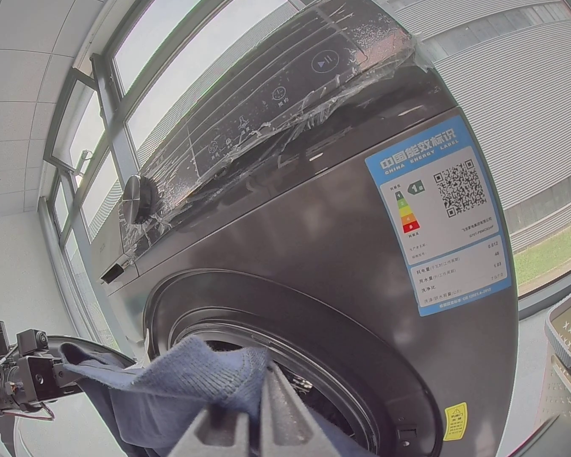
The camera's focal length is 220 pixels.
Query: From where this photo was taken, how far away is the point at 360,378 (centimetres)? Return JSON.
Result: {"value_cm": 16.9}
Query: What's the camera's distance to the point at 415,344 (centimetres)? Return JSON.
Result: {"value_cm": 13.9}
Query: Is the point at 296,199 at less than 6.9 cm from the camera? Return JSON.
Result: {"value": false}
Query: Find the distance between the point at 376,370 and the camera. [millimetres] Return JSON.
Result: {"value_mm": 160}
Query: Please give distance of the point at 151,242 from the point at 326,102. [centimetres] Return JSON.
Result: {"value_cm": 23.0}
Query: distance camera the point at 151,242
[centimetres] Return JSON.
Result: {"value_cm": 22.9}
